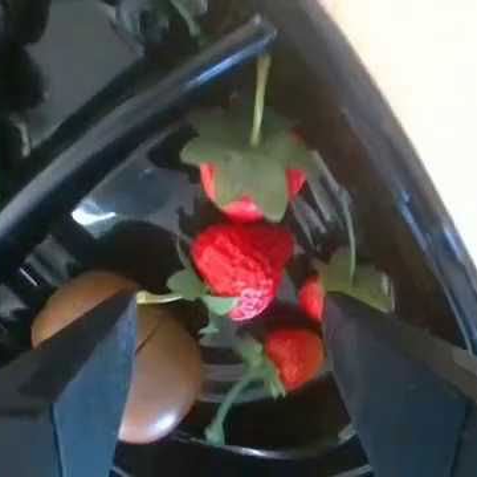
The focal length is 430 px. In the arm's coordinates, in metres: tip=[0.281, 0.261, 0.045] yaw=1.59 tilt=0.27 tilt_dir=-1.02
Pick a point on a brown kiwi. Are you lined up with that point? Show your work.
Brown kiwi: at (170, 375)
Going straight down, the gripper lands at: (252, 266)
Gap right in the picture ≈ -0.024 m
Gap up in the picture ≈ -0.041 m
Picture right, in the arm's axes = (cos(yaw), sin(yaw)) = (cos(1.59), sin(1.59)) = (-0.019, 1.000)
Picture up, in the arm's axes = (-sin(yaw), cos(yaw)) = (-1.000, -0.019)
Move = gap right × picture right + gap up × picture up = -0.024 × (-0.019, 1.000) + (-0.041) × (-1.000, -0.019) = (0.041, -0.023) m
Target = tip + move = (0.281, 0.261) + (0.041, -0.023) = (0.322, 0.238) m
Length of the move = √(0.041² + (-0.023)²) = 0.047 m
Lined up (within 0.02 m)? 0.047 ≥ 0.02, so no
